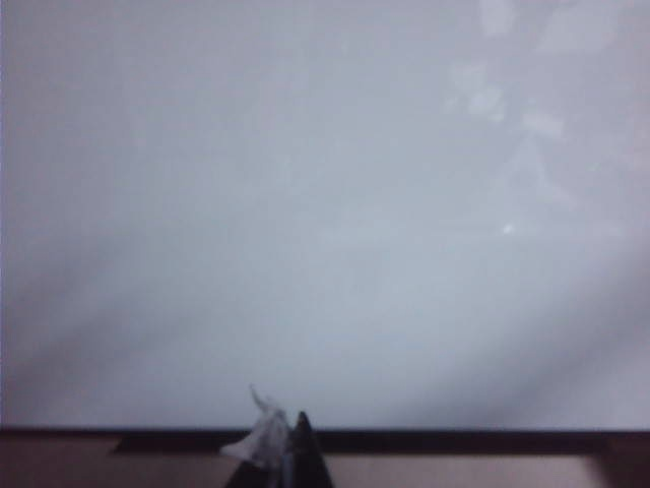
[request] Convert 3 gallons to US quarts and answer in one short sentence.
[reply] Three US gallons is 12 US quarts.
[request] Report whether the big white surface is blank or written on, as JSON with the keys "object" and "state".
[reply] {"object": "big white surface", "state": "blank"}
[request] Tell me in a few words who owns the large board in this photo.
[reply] Can't tell from the photo.
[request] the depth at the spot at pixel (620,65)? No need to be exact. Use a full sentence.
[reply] Measured from the camera, the spot at pixel (620,65) is 0.41 meters away.
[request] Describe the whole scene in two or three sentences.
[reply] A large, glossy white board fills most of the blurry view, with faint reflections at the upper right and soft shadows toward the lower corners. A dark strip runs along its bottom edge, with a paler brownish surface below. At the bottom, left of centre, a dark pointed shape pokes into view with something whitish and crumpled-looking beside it.
